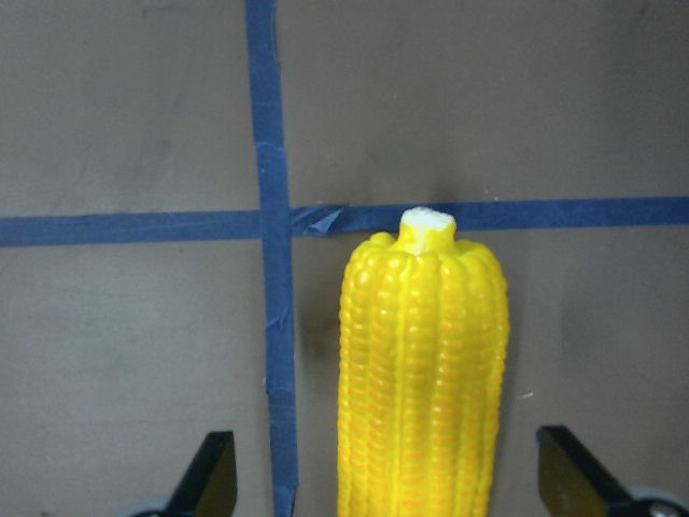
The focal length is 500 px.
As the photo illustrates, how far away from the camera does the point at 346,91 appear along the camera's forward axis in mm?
163

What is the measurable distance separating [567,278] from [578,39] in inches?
3.19

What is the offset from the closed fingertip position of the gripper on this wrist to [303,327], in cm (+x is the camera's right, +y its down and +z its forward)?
(-2.8, -3.4, 1.9)

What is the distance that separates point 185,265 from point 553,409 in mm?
147

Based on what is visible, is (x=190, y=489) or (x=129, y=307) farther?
(x=129, y=307)

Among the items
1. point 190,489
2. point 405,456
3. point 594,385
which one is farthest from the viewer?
point 594,385

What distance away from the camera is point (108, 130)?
162mm

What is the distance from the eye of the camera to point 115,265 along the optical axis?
17.1cm

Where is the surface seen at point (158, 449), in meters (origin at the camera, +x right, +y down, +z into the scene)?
(-0.072, 0.073, 0.186)

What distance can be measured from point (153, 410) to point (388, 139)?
0.129 meters

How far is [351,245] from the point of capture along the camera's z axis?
173mm

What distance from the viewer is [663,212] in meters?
0.176

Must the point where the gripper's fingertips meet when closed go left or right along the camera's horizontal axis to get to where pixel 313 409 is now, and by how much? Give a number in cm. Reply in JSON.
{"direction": "left", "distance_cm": 2.5}

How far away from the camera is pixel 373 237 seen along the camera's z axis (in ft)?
0.516

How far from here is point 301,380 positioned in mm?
183

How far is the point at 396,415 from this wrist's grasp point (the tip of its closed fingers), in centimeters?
2.7

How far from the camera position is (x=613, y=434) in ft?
0.634

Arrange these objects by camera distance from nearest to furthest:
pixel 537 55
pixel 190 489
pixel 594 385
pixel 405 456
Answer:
pixel 190 489, pixel 405 456, pixel 537 55, pixel 594 385

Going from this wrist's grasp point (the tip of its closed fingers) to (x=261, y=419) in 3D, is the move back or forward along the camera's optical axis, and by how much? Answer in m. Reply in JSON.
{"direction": "forward", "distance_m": 0.026}

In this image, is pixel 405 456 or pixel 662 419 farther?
pixel 662 419

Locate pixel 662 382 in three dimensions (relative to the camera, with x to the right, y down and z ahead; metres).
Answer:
(0.119, 0.049, 0.189)

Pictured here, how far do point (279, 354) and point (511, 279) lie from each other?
0.289ft

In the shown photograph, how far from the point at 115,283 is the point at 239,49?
9.0cm

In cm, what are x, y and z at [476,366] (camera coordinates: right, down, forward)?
(3.4, 3.0, 13.5)

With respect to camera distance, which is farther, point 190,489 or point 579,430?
point 579,430

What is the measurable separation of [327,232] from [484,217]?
55 mm

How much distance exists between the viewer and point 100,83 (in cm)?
15.9
